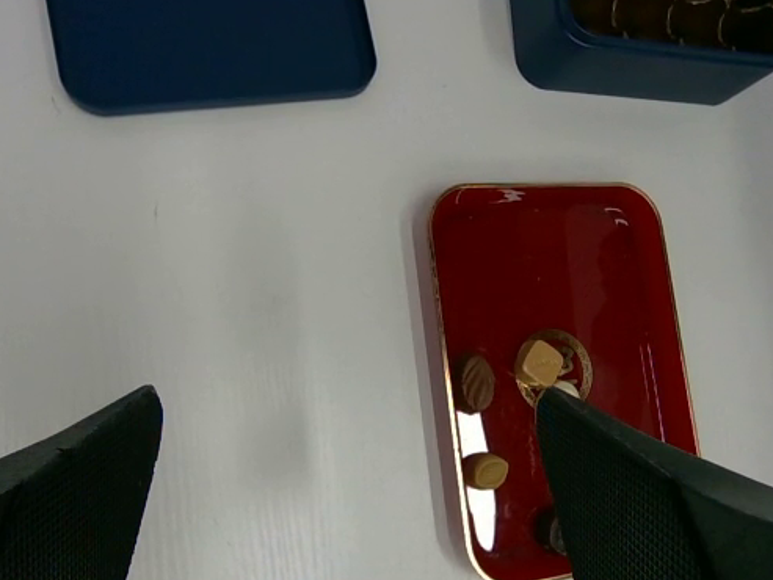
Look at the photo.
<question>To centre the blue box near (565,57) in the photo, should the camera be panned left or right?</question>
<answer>right</answer>
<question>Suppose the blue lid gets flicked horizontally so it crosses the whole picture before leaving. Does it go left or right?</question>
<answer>right</answer>
